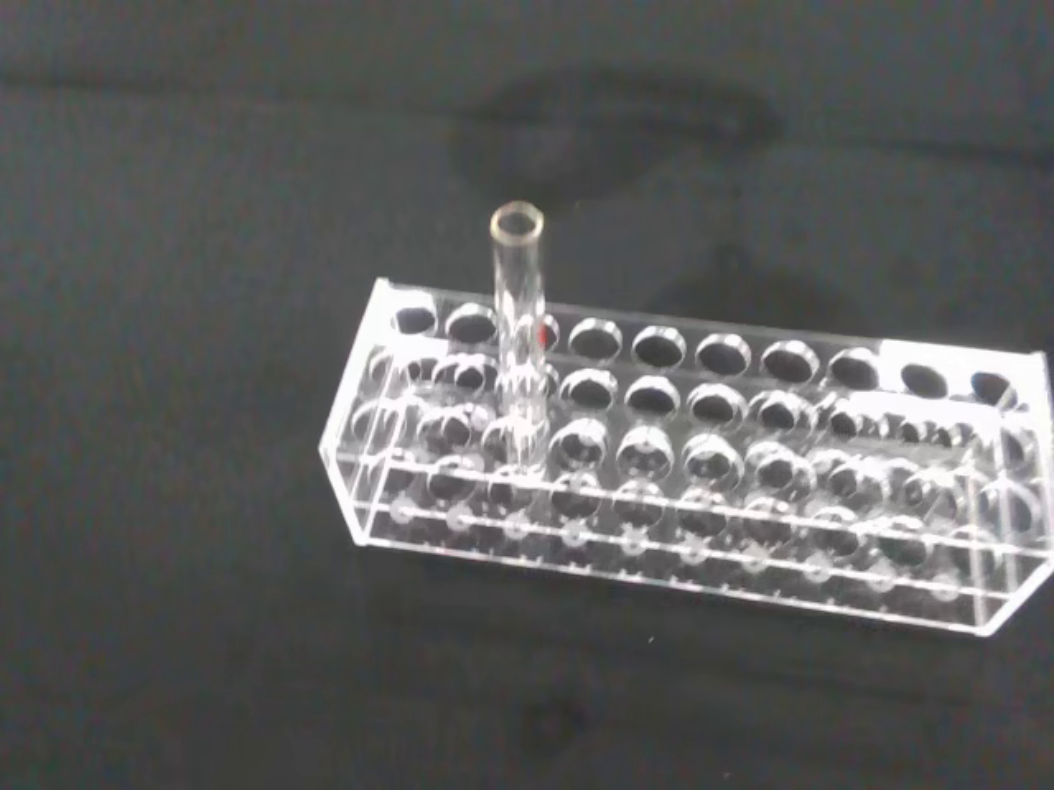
Width-wise, the tube comes in at 0.6 inches.
In camera coordinates, the tube has a depth of 13.4 inches.
